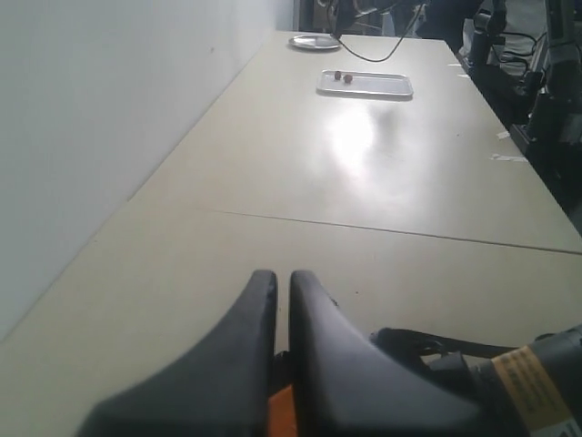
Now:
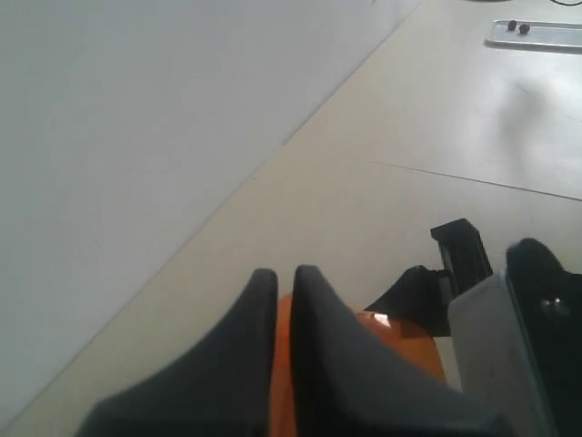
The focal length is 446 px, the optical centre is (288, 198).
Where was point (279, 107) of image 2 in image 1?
[119, 161]
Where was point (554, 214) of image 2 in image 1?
[390, 248]
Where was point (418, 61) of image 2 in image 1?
[260, 107]
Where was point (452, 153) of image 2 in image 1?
[299, 197]
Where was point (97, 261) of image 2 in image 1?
out of view
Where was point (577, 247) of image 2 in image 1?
[412, 277]
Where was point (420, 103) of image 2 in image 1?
[265, 149]
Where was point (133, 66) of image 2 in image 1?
out of view
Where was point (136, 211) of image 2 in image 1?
out of view
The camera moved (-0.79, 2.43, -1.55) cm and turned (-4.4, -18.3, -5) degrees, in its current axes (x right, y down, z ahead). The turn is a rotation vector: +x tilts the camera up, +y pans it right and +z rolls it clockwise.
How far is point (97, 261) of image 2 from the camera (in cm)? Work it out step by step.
Same point in image 1: out of view, so can't triangulate
Depth ≈ 43.4 cm
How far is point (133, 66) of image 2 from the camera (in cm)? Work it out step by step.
Same point in image 1: out of view, so can't triangulate
Depth ≈ 41.8 cm
